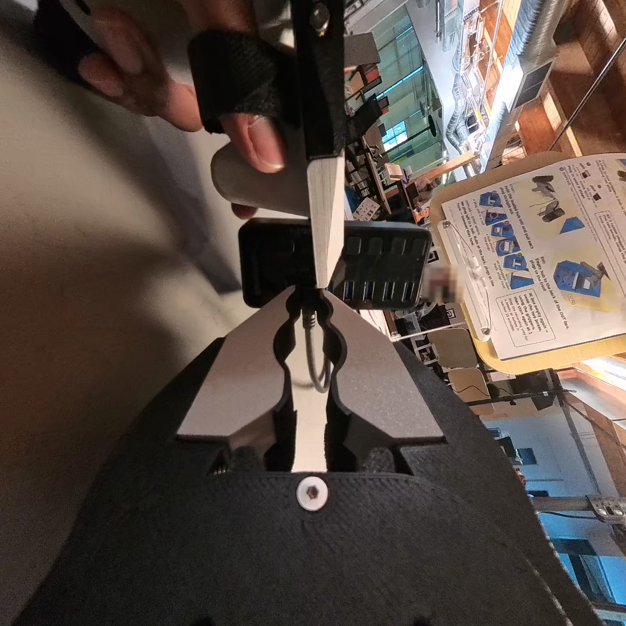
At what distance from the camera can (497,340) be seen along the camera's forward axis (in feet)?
1.379

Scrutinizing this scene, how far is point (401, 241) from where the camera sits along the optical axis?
14.5 cm

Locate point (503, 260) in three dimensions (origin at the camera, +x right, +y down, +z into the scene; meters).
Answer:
(0.313, -0.086, 0.431)

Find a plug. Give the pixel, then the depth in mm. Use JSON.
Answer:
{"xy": [307, 306], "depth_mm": 146}

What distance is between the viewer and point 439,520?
0.156ft

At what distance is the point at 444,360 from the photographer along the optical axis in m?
1.769

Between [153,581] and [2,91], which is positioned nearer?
[153,581]

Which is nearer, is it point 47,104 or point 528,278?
point 47,104

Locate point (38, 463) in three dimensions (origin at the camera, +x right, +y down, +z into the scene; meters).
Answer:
(-0.078, 0.043, 0.075)

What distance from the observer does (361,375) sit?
0.269 feet

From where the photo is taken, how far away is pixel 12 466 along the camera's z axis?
0.231 feet

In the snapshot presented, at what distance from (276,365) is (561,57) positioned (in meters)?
5.708

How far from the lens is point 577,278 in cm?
39.9

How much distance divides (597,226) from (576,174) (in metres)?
0.091

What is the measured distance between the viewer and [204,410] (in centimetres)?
7.0

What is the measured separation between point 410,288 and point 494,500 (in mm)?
117

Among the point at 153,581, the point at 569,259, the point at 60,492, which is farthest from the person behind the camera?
the point at 569,259

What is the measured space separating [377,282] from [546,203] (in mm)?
458
